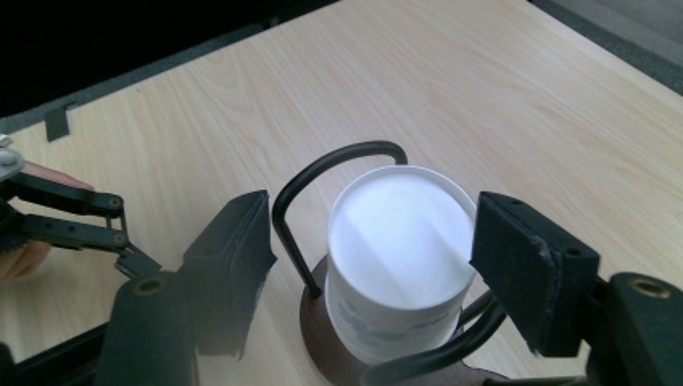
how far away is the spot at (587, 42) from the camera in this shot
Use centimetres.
36.4 cm
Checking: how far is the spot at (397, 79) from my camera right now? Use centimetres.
35.7 cm
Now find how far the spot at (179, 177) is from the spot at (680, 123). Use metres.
0.445 m
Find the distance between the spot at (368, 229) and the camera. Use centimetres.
12.8 cm
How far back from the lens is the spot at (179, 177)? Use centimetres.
31.4 cm
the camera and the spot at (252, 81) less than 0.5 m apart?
yes
